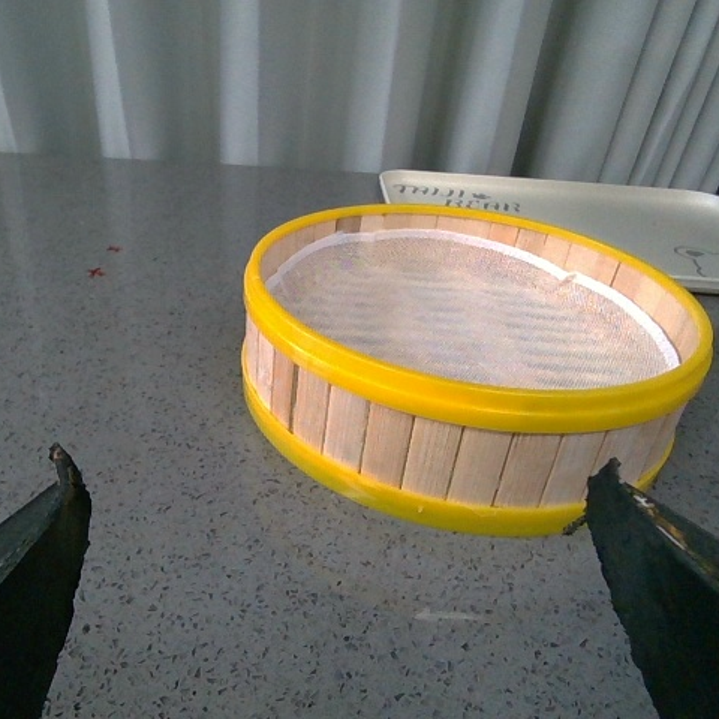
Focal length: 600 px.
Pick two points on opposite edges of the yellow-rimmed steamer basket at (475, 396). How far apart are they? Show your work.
True span ≈ 18.2 cm
Opposite edges: (245, 317), (678, 421)
Apparent span = √((678 - 245)² + (421 - 317)²) = 445 px
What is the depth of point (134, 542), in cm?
22.4
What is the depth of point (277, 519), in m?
0.238
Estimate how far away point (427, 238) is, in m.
0.388
